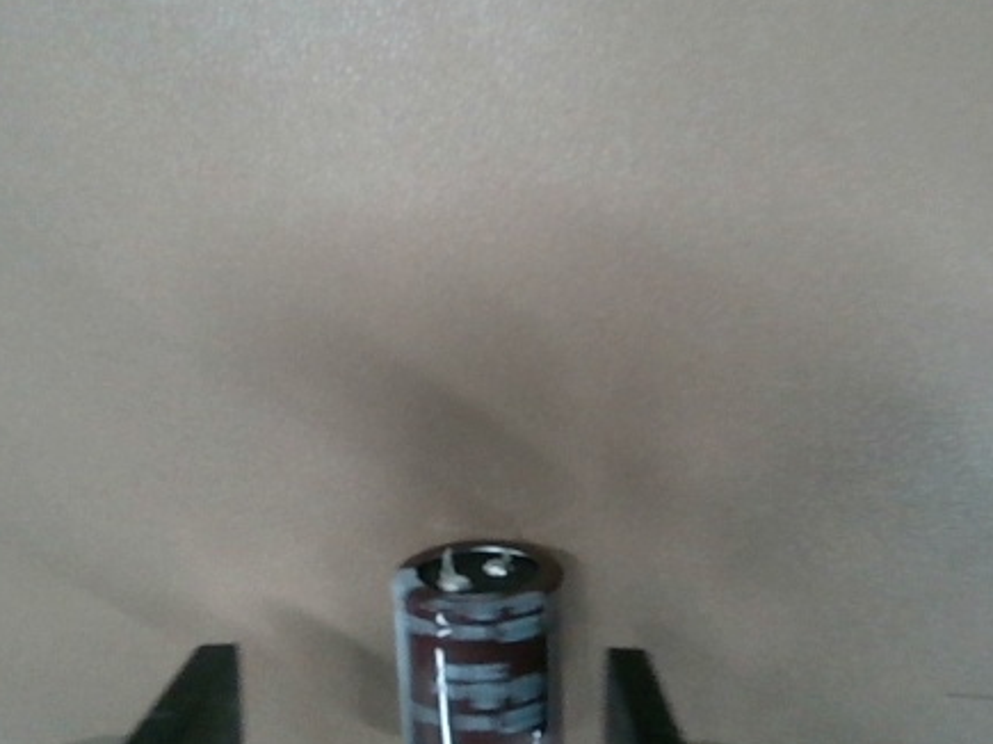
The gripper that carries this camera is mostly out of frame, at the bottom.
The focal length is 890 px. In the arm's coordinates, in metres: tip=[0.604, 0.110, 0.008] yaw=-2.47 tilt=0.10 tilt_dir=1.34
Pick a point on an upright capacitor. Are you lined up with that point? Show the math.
Upright capacitor: at (482, 690)
Spot straight below the gripper: (419, 715)
Offset right in the picture ≈ 0.014 m
Offset up in the picture ≈ 0.012 m
Picture right, in the arm's axes = (cos(yaw), sin(yaw)) = (cos(-2.47), sin(-2.47)) = (-0.783, -0.622)
Picture up, in the arm's axes = (-sin(yaw), cos(yaw)) = (0.622, -0.783)
Move = offset right × picture right + offset up × picture up = 0.014 × (-0.783, -0.622) + 0.012 × (0.622, -0.783) = (-0.003, -0.018) m
Target = tip + move = (0.604, 0.110) + (-0.003, -0.018) = (0.601, 0.092) m
Distance to move = √((-0.003)² + (-0.018)²) = 0.018 m
Lined up (within 0.02 m)? 0.018 < 0.02, so yes
